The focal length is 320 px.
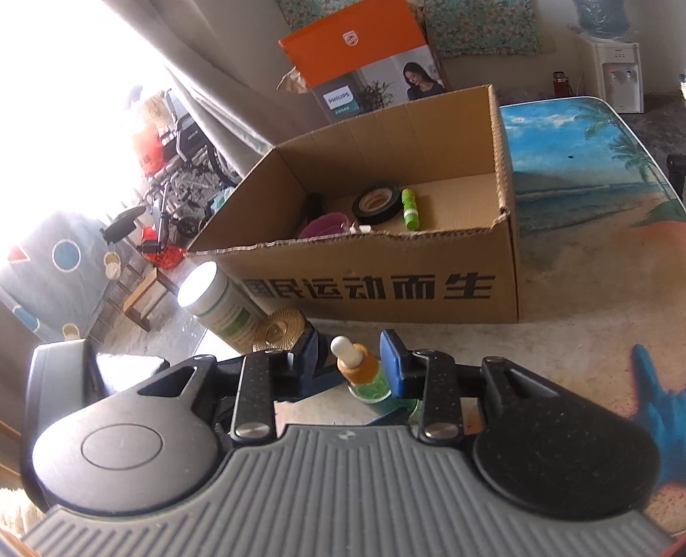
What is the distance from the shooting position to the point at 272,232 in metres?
0.442

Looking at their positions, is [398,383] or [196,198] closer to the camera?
[398,383]

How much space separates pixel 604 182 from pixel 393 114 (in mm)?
270

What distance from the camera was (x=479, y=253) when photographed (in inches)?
7.14

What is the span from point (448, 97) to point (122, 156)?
2.493 m

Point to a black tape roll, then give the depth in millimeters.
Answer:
(377, 203), 429 millimeters

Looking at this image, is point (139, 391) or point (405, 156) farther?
point (405, 156)

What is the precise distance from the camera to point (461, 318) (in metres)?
0.248

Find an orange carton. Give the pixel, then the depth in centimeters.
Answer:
(355, 38), 86.6 centimeters

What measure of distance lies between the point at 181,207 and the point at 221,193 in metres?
0.307

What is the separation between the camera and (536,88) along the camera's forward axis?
4.246ft

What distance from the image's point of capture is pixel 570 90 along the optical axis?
3.696 ft

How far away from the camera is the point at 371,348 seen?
281 millimetres

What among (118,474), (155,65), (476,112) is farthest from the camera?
(155,65)

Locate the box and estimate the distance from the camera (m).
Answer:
(343,251), 0.223 m

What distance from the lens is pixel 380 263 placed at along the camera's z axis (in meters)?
0.221

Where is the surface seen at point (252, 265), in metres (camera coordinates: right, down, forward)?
(-0.086, 0.004, 0.285)

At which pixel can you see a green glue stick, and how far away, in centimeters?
[410, 208], 36.8 centimeters

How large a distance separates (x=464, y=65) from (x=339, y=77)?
0.844 metres

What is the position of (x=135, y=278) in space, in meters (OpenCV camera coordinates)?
(-1.601, 0.134, 2.047)

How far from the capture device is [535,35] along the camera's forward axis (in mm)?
1086
